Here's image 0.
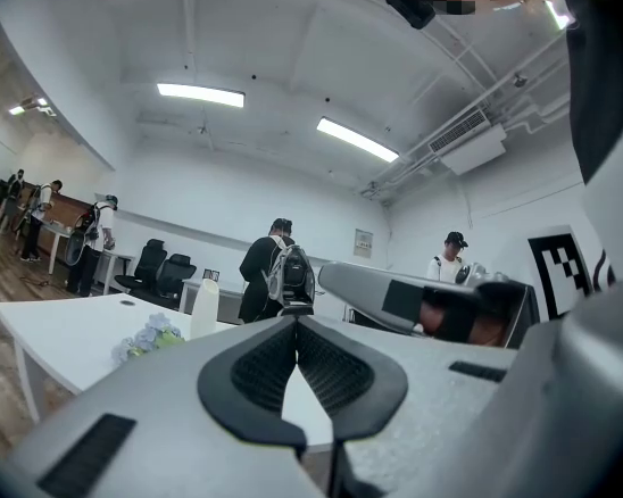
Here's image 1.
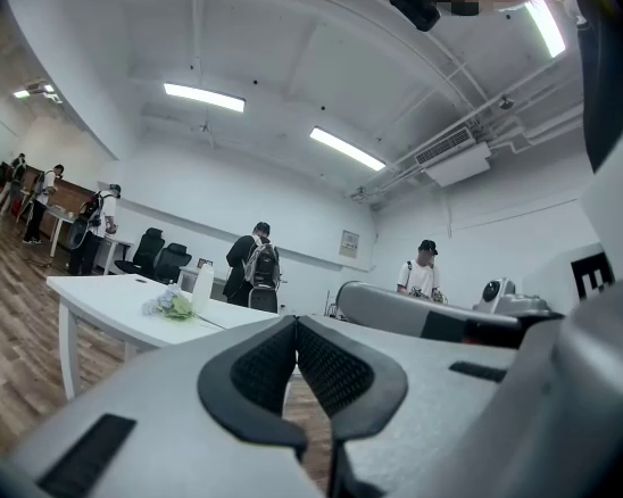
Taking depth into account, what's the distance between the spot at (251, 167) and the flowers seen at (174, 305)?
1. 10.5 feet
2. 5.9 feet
1.
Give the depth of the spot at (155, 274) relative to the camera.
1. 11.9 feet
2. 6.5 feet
2.
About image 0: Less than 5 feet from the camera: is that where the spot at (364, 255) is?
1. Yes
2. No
2.
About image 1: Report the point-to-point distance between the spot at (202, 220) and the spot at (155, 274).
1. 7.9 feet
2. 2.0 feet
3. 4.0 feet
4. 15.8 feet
3.
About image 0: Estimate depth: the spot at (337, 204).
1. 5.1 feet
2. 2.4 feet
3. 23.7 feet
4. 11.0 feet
4.
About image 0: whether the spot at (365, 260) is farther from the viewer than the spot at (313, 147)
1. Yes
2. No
1.
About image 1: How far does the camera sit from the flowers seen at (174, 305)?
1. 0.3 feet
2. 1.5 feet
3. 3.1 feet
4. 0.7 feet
2.
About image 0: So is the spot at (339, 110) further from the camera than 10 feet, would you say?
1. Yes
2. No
2.
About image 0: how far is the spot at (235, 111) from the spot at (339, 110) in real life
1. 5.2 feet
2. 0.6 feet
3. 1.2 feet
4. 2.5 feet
1.
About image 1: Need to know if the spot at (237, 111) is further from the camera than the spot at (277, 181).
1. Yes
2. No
2.
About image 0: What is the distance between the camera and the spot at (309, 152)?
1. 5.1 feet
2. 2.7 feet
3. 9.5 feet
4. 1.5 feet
3.
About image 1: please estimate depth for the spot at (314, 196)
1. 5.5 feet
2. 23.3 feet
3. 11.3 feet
3.
